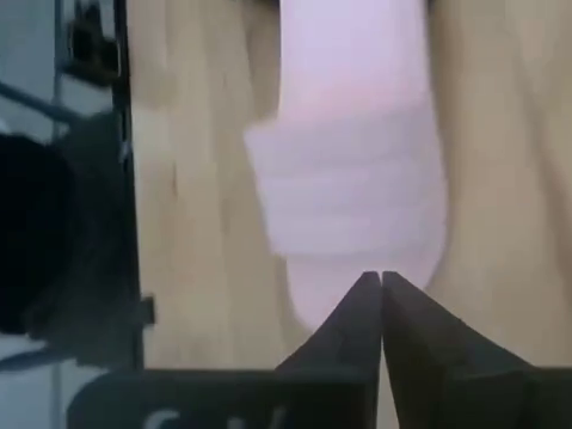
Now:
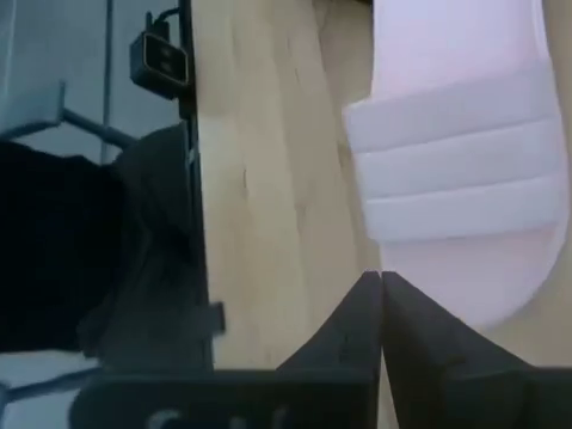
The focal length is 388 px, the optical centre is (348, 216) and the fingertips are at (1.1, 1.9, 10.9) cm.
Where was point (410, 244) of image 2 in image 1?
[311, 256]
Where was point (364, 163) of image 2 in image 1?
[266, 186]
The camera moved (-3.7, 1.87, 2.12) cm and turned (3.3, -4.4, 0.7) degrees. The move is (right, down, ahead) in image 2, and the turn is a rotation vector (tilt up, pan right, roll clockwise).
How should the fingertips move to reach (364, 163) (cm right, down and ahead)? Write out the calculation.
Same point in image 1: (266, 186)
Lens distortion: small
With the camera's turn undone = (266, 186) rotated by (-3.3, 4.4, -0.7) degrees = (297, 209)
Parallax in x = 297 - 364 = -67 px
Pixels from centre = 297 - 348 = -51 px
Depth = (focal length * move right - pixels from centre * move ahead) / parallax = (388 * (-3.7) - (-51) * 2.12) / (-67) = (-1435.6 - (-108.12)) / (-67) = -1327.48 / (-67) = 19.8 cm
Right of the camera = (x - centre x) * depth / focal length = (364 - 348) * 19.8 / 388 = 0.8 cm
Down from the camera = (y - centre y) * depth / focal length = (163 - 216) * 19.8 / 388 = -2.7 cm
From the fingertips = (right, down, depth) - fingertips = (0.8, -2.7, 19.8) - (1.1, 1.9, 10.9) = (-0.3, -4.6, 8.9) cm
Between the fingers? no
